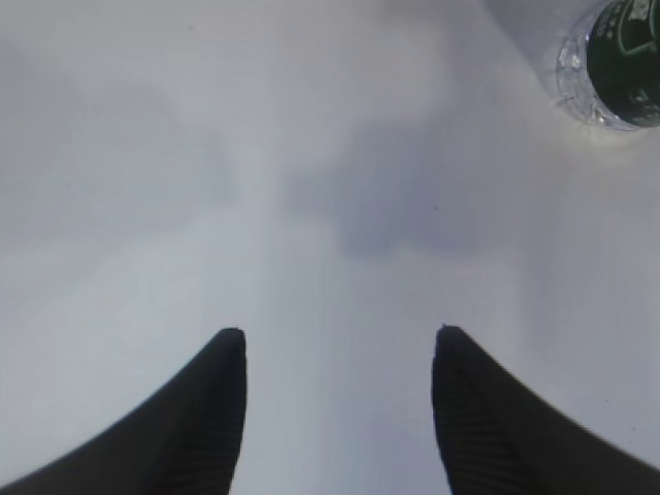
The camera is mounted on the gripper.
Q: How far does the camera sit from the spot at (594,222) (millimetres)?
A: It's roughly 257mm from the lens.
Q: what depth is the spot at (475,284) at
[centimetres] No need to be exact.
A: 25cm or so.
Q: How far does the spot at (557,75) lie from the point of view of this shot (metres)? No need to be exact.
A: It's roughly 0.25m from the lens.
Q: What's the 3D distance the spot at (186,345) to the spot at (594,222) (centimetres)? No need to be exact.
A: My estimate is 21cm.
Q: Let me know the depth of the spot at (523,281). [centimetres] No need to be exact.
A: Estimated at 25cm.
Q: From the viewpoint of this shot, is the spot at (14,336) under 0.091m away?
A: no
